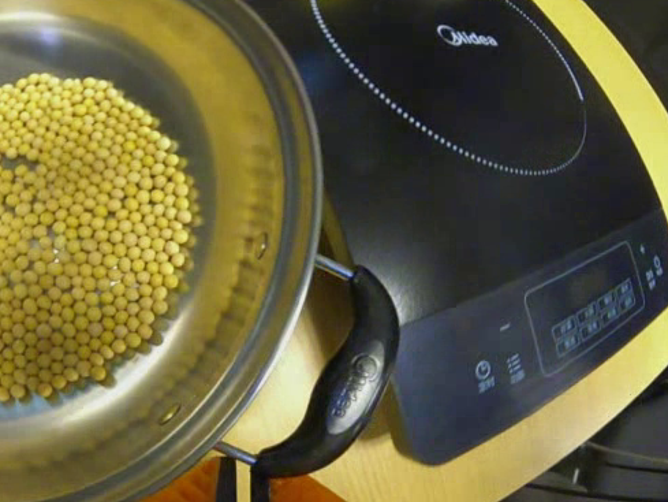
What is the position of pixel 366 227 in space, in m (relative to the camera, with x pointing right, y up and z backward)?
(0.014, 0.011, -0.178)

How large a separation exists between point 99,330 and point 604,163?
12.32 inches

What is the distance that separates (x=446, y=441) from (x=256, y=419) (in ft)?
0.283

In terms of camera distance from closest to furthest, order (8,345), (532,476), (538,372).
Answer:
(8,345) < (538,372) < (532,476)

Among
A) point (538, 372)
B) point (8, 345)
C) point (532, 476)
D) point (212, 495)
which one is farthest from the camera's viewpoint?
point (532, 476)

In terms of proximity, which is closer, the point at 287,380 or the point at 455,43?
the point at 287,380

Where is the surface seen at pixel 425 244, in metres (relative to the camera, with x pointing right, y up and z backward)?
(0.039, 0.003, -0.185)

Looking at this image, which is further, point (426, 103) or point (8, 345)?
point (426, 103)

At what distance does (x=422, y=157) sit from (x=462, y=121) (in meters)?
0.042

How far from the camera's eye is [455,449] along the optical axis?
0.168 metres

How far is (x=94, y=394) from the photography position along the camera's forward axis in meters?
0.144

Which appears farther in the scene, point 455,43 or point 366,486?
point 455,43

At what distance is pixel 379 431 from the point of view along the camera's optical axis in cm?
19.9

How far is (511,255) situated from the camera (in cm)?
20.0

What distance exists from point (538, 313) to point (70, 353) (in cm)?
21.2

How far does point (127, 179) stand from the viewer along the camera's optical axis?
0.561ft

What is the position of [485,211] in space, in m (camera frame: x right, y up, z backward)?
(0.074, 0.021, -0.201)

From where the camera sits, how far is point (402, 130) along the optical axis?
0.649 ft

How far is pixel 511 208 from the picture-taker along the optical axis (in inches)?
8.17

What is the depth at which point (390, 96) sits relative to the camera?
0.662 ft

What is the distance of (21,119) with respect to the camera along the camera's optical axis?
156mm

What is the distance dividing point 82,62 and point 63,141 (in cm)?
5.0

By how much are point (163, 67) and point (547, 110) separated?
0.740ft
